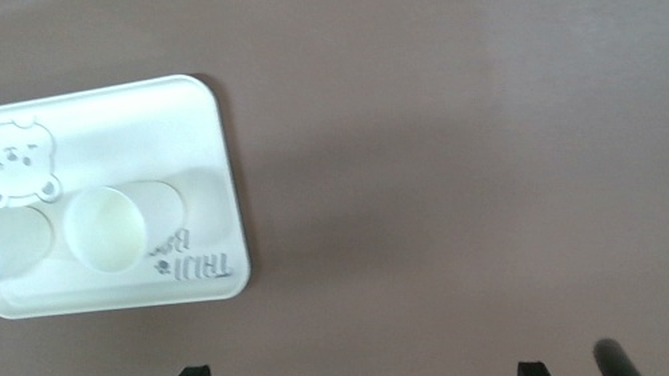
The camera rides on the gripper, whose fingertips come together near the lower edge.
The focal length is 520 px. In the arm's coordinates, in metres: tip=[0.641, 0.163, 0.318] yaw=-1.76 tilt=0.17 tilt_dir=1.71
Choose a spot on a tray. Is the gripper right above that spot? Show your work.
Tray: at (168, 128)
Where the gripper would land: (438, 190)
Offset right in the picture ~ -0.257 m
Offset up in the picture ~ 0.058 m
Picture right, in the arm's axes = (cos(yaw), sin(yaw)) = (cos(-1.76), sin(-1.76)) = (-0.188, -0.982)
Picture up, in the arm's axes = (-sin(yaw), cos(yaw)) = (0.982, -0.188)
Move = offset right * picture right + offset up * picture up = -0.257 * (-0.188, -0.982) + 0.058 * (0.982, -0.188) = (0.105, 0.241) m
Goal = tip + move = (0.641, 0.163) + (0.105, 0.241) = (0.746, 0.404) m
Length of the move = sqrt(0.105**2 + 0.241**2) = 0.263 m
Lined up (within 0.02 m)? 0.263 >= 0.02, so no
